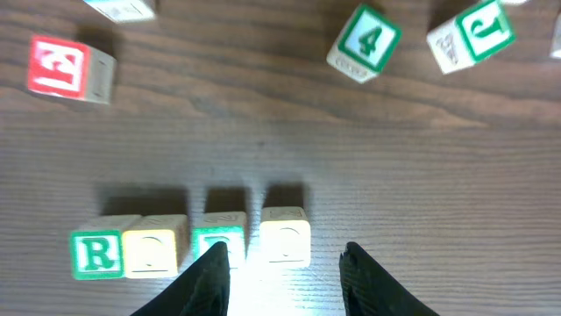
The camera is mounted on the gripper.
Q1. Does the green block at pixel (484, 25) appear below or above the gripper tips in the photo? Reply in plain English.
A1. The green block at pixel (484, 25) appears above the gripper tips in the photo.

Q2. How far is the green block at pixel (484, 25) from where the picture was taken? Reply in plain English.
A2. The camera is 167 mm from the green block at pixel (484, 25).

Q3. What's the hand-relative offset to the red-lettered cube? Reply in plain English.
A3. 116 mm left, 48 mm up and 90 mm forward, relative to the hand.

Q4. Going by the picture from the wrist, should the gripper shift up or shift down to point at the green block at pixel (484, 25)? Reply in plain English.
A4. Nudge it up.

